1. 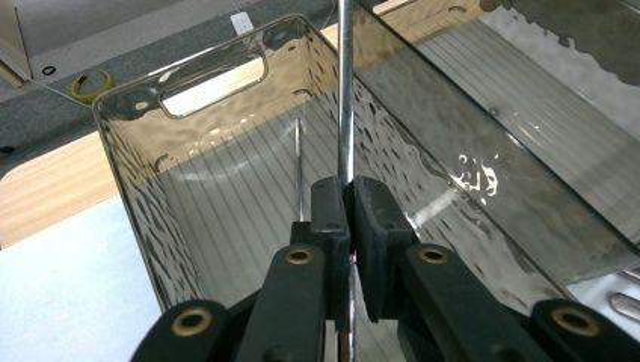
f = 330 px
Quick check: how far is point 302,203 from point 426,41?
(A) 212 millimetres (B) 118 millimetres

A

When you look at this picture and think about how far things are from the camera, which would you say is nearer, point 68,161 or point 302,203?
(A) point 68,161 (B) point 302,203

B

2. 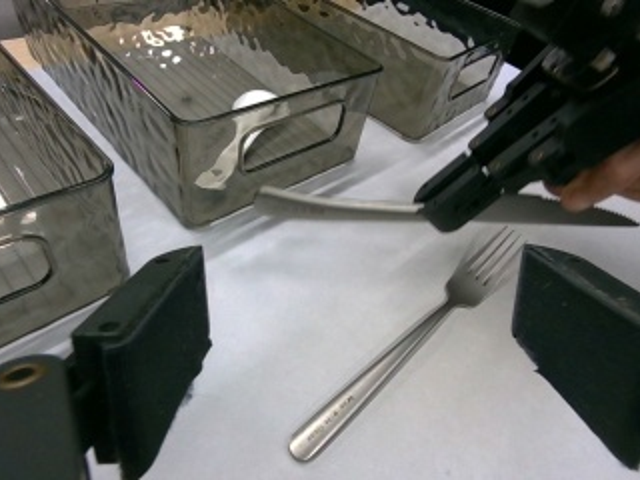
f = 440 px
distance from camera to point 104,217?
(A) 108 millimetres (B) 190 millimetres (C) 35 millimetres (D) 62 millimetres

B

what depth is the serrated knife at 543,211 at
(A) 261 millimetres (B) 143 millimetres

A

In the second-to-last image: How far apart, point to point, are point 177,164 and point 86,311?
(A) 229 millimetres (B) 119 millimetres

B

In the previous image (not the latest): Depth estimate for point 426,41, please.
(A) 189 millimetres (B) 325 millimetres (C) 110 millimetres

B

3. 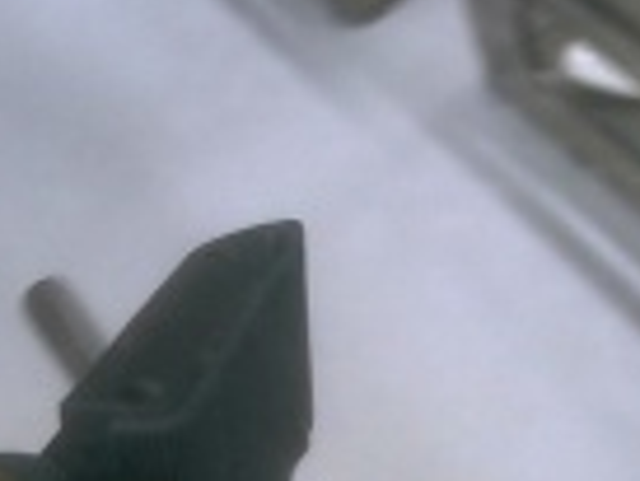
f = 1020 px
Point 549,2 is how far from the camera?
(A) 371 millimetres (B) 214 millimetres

B

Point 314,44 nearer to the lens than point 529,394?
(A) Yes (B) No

B

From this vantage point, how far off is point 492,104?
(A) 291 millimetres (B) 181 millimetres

A

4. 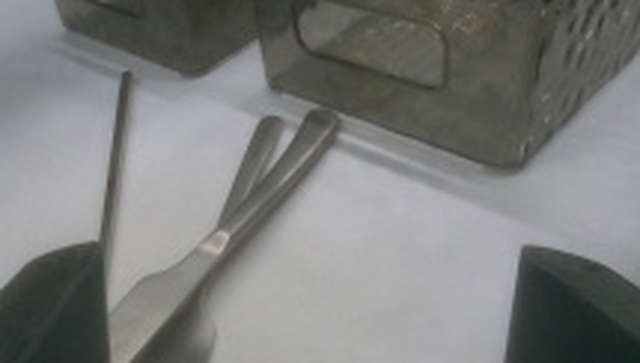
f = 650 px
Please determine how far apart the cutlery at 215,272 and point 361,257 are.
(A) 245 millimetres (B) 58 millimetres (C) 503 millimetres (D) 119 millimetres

B

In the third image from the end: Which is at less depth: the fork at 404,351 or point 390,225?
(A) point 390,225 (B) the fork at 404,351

B

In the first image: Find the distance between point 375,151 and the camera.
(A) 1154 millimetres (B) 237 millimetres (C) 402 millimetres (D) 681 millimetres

B

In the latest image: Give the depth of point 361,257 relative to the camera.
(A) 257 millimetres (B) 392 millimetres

A

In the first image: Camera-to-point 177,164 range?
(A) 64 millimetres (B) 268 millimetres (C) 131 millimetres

B

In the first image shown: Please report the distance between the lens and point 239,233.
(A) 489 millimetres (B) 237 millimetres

B

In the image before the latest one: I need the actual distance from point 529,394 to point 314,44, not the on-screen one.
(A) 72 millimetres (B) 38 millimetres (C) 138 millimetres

C

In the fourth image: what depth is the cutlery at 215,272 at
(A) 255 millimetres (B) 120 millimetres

A

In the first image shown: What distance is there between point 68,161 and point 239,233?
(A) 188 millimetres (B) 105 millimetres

A

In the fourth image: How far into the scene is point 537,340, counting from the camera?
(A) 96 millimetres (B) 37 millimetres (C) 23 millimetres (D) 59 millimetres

A

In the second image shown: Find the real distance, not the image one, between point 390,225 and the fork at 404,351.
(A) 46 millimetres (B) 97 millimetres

B

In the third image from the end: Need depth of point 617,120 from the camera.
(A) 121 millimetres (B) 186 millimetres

B

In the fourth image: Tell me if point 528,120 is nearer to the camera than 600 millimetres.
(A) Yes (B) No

A

